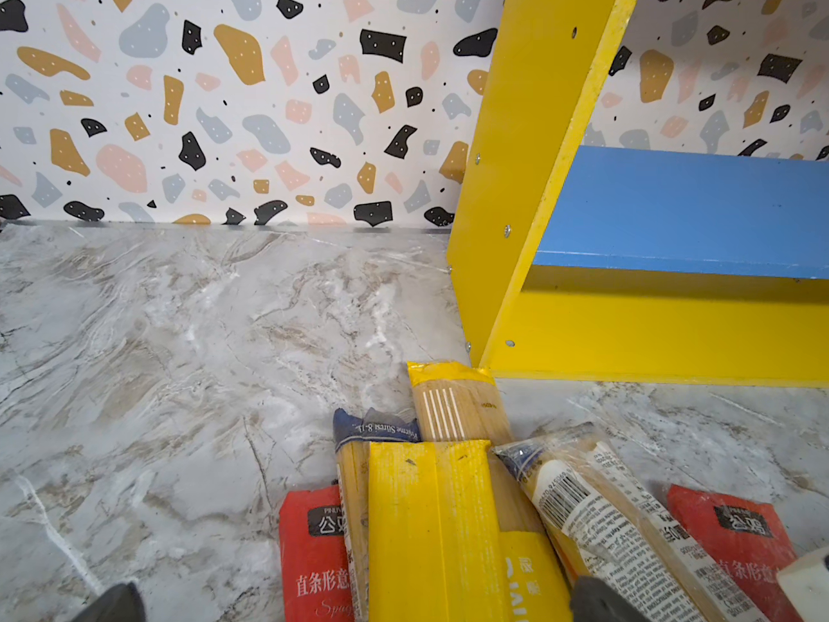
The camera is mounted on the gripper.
Query: Say the blue board at (653, 210) is blown leftward. Does it drift toward the middle or the edge of the image?
[1] the edge [2] the middle
Result: 2
Query: With x growing to the right, is centre_x minus the blue board at (653, 210)'s x greater than zero?
[1] no [2] yes
Result: 1
